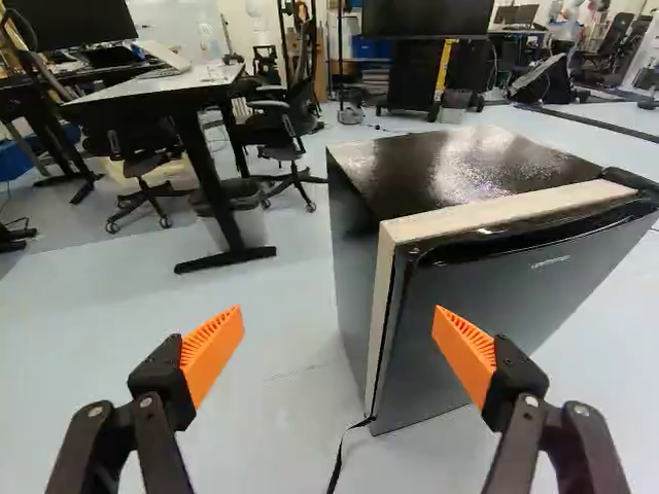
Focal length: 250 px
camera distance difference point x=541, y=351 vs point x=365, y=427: 17 cm.
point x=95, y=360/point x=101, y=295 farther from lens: Point x=101, y=295.
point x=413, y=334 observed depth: 40 cm.
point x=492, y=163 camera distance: 46 cm.
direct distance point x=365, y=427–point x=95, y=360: 114 cm.
